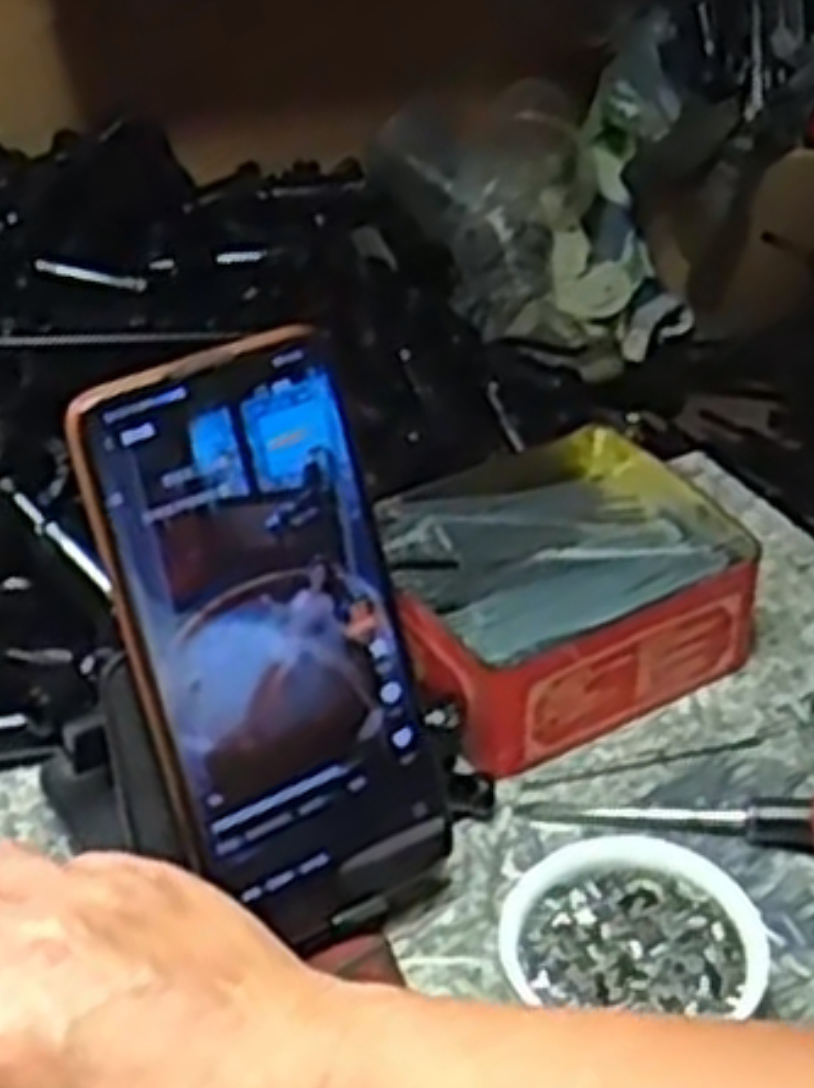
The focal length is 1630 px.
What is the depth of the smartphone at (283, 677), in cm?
45.1
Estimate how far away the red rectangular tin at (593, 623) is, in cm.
58.9
